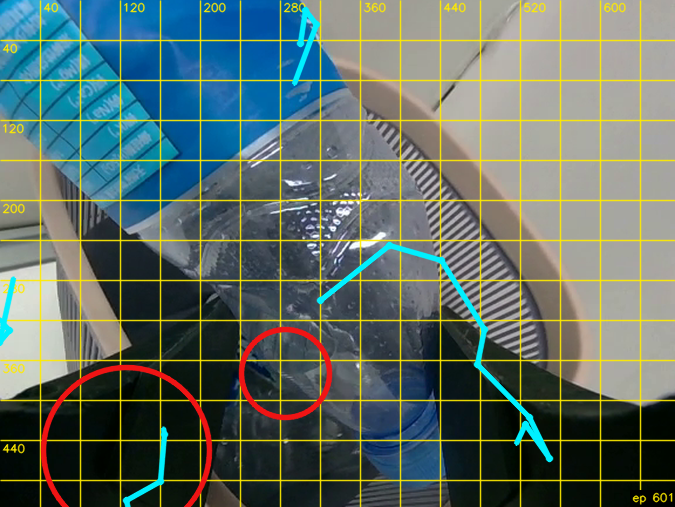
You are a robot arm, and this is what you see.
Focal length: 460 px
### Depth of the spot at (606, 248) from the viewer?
Approx. 50.8 centimetres

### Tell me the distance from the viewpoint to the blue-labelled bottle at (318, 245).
Approx. 11.6 centimetres

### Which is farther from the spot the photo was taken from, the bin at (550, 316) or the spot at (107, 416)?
The bin at (550, 316)

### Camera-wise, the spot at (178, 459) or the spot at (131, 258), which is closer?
The spot at (178, 459)

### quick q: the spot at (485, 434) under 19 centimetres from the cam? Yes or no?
Yes

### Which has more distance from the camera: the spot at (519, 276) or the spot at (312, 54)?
The spot at (519, 276)

